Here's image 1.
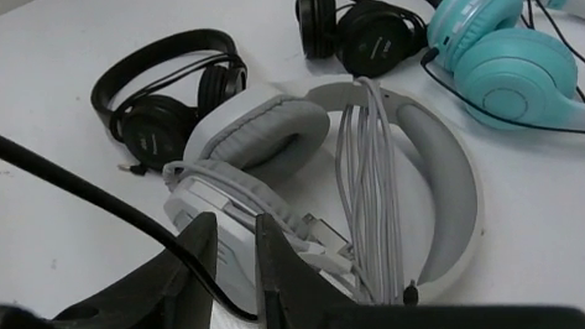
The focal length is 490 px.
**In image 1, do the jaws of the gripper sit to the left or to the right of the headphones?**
right

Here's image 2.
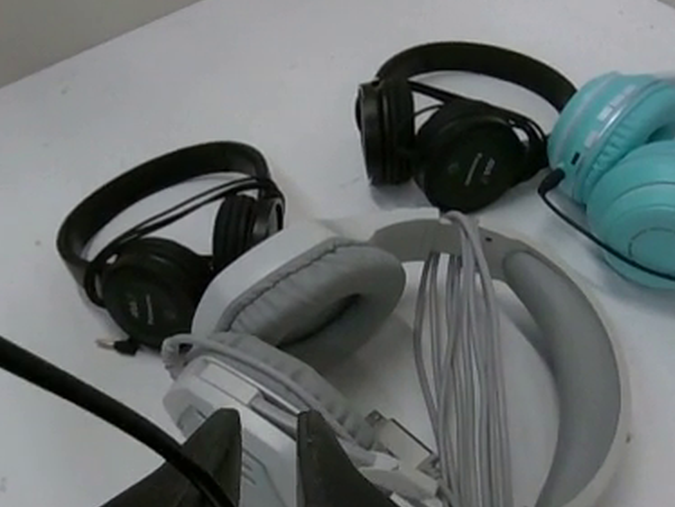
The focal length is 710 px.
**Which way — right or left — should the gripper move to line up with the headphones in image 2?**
left

